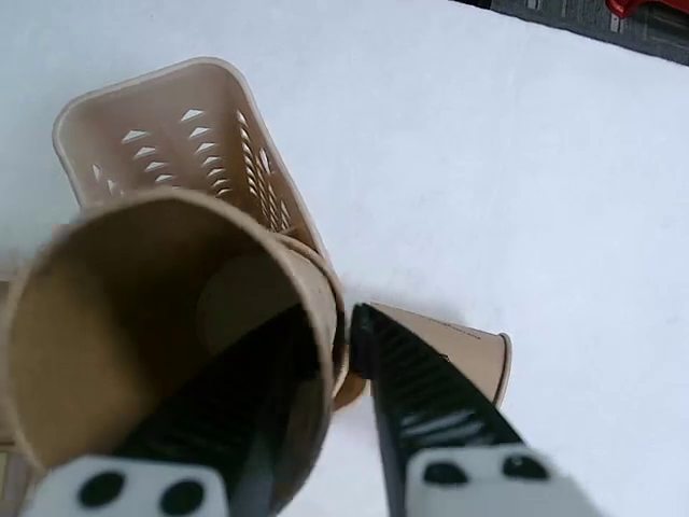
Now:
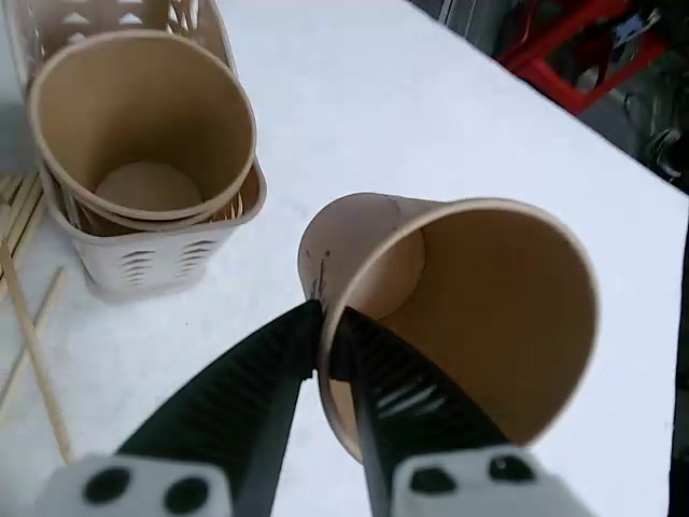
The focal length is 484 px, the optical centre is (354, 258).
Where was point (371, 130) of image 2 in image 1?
[481, 176]
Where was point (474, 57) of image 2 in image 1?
[593, 50]
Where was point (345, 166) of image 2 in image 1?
[457, 225]
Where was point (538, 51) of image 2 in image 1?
out of view
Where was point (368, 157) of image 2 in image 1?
[483, 208]
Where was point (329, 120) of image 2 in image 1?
[432, 178]
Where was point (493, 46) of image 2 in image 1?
out of view
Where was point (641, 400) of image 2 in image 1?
out of view
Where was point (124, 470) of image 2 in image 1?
on the gripper
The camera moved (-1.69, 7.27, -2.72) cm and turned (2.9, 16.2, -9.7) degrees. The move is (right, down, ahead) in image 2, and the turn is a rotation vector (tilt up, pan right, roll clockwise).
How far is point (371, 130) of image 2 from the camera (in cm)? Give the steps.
In image 1: (481, 176)
Lens distortion: small
With the camera's turn undone = (481, 176) rotated by (-2.9, -16.2, 9.7) degrees = (351, 214)
Shift in y = 214 − 130 = 84 px
Pixels from centre = 214 − 258 = -44 px
Depth = (focal length × move down − pixels from centre × move ahead) ÷ shift = (484 × 7.27 − (-44) × (-2.72)) ÷ 84 = (3518.68 − 119.68) ÷ 84 = 3399 ÷ 84 = 40.5 cm
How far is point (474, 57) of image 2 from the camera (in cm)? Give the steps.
In image 1: (593, 50)
Lens distortion: small
With the camera's turn undone = (593, 50) rotated by (-2.9, -16.2, 9.7) degrees = (463, 124)
Shift in y = 124 − 57 = 67 px
Pixels from centre = 124 − 258 = -134 px
Depth = (focal length × move down − pixels from centre × move ahead) ÷ shift = (484 × 7.27 − (-134) × (-2.72)) ÷ 67 = (3518.68 − 364.48) ÷ 67 = 3154.2 ÷ 67 = 47.1 cm
